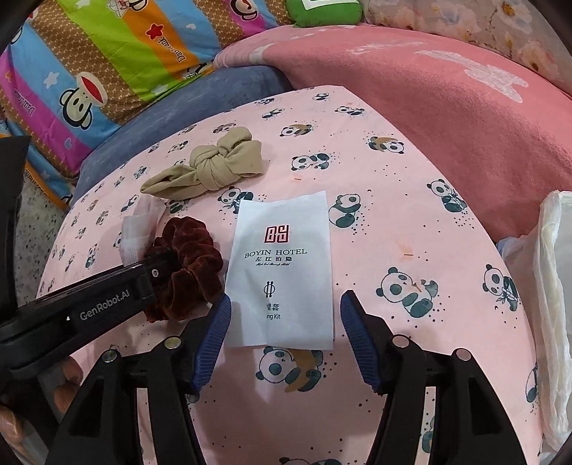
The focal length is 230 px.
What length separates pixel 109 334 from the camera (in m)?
0.140

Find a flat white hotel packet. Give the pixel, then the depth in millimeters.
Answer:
(282, 271), 131 millimeters

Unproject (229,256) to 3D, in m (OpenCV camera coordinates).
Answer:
(-0.039, 0.016, 0.156)

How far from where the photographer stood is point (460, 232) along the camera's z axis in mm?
121

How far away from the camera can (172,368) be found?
0.058m

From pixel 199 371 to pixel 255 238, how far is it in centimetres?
9.7

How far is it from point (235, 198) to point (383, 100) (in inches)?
12.50

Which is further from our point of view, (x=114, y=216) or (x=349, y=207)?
(x=114, y=216)

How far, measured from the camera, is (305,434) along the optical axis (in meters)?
0.080

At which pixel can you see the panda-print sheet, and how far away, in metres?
(395,223), 0.139 metres

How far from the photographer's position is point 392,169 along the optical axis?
6.61 inches

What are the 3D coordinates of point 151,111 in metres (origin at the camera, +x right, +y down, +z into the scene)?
(-0.465, -0.426, 0.620)

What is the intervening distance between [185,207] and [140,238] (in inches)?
2.62

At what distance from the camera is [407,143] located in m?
0.185

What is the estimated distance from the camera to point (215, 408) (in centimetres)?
9.6

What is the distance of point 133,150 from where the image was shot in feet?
1.433

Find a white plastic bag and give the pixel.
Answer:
(557, 297)

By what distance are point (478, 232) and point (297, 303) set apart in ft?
0.437

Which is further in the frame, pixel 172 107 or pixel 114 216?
pixel 172 107

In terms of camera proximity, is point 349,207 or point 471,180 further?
point 471,180
